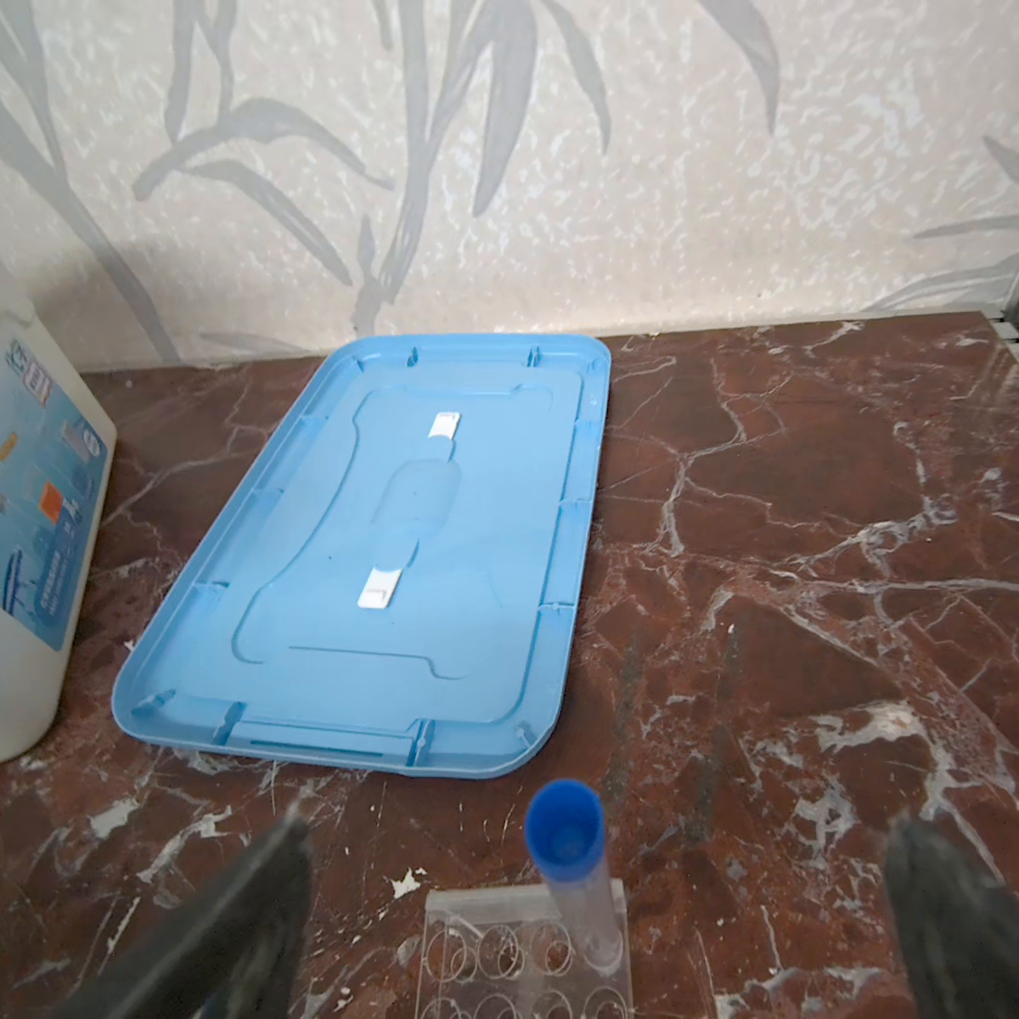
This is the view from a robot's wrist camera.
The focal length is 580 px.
**Suppose a robot labels objects in order along a horizontal pass, and the blue cap seen at (564, 830) gets an earlier label than the blue lid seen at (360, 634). Did it start at the right or left? Format: JSON**
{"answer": "right"}

**Would it be a mistake to describe the blue lid as being to the right of the blue cap seen at (564, 830) in this photo? Format: JSON**
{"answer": "yes"}

**Suppose a radar at the camera lens pinged once. Would the echo off the blue cap seen at (564, 830) arrive after the echo off the blue lid? Format: JSON**
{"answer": "no"}

**Would you advise leaving a smaller empty area for the blue cap seen at (564, 830) than for the blue lid on a desk? Format: JSON**
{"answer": "yes"}

**If a sorter got both items wrong, which would it have put in the 'large' bin: the blue cap seen at (564, 830) or the blue lid? Format: JSON**
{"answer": "the blue cap"}

